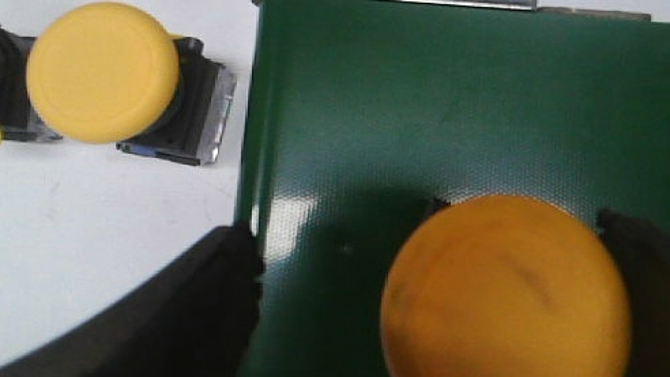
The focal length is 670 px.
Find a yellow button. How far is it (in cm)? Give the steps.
Position in the image: (102, 72)
Endpoints: (27, 72), (179, 72)
Span in pixels = 179 − 27 = 152 px
Physical span ≈ 3.9 cm
Depth = focal length × physical span / span in pixels = 670 × 3.9 / 152 = 17.2 cm
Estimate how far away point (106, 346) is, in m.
0.076
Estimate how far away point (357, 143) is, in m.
0.180
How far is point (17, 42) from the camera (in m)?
0.222
